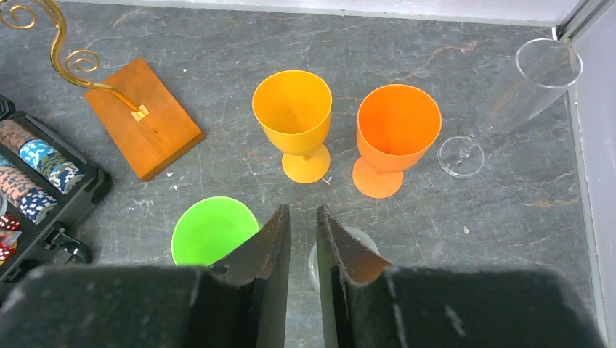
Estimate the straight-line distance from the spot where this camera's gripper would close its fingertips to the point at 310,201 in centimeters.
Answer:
31.6

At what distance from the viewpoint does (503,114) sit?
0.32m

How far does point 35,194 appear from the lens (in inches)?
17.21

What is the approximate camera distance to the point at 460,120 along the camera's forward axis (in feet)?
1.60

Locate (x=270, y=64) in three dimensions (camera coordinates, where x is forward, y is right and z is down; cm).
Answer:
(55.8, -6.4, -19.6)

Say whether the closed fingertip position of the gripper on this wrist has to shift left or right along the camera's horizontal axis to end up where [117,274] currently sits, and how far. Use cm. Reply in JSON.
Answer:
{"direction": "left", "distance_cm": 1.9}

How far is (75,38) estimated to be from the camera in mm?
624

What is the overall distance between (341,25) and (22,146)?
55.2cm

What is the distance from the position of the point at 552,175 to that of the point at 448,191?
150 millimetres

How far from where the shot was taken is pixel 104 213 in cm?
48.8

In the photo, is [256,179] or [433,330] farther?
[256,179]

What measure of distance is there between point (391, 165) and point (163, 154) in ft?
1.16

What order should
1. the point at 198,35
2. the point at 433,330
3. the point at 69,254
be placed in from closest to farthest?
1. the point at 433,330
2. the point at 69,254
3. the point at 198,35

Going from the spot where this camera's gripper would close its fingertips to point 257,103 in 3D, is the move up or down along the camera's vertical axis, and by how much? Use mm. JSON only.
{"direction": "up", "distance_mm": 95}

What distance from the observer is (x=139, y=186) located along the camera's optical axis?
0.50m

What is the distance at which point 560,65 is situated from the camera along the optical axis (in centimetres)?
27.8

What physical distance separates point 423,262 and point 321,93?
0.857 feet

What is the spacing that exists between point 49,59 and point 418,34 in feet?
2.31

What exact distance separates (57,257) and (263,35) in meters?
0.49

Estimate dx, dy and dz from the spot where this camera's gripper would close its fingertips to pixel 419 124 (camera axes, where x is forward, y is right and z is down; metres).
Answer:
(0.196, 0.126, -0.073)

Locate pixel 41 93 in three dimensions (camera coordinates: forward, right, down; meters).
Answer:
(0.583, -0.496, -0.152)

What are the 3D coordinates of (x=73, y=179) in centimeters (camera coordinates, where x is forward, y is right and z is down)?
(44.5, -33.4, 0.6)

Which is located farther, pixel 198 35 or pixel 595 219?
pixel 198 35

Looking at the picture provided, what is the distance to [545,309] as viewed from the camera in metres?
0.03

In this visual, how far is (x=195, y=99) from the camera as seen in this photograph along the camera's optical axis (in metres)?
0.55

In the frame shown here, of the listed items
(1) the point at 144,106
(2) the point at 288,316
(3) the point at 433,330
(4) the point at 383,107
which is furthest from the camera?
(1) the point at 144,106

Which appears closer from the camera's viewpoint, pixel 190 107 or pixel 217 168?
pixel 217 168
